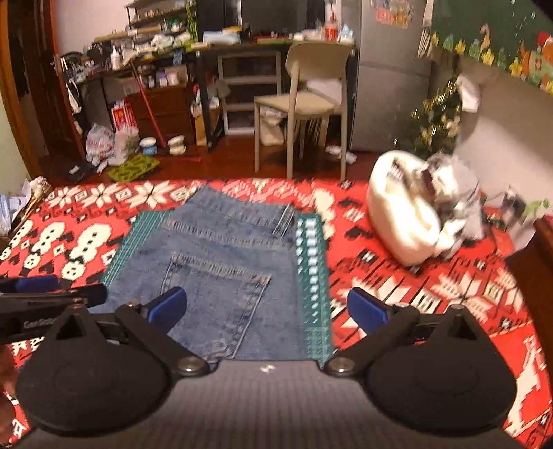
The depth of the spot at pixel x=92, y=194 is 0.48 meters.
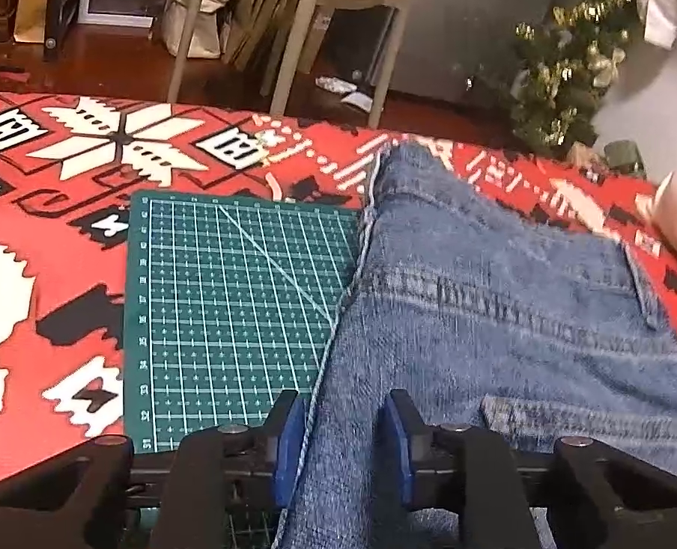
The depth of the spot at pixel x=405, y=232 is 0.21 meters.
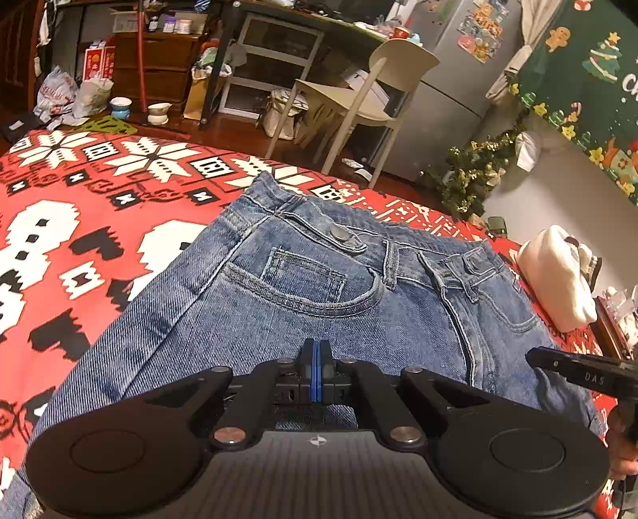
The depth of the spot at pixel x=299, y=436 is 0.06 meters.
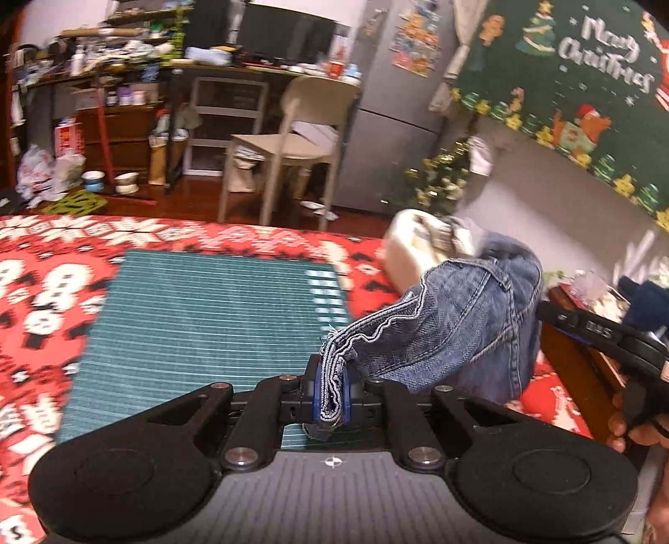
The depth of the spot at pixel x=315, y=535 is 0.04 meters.
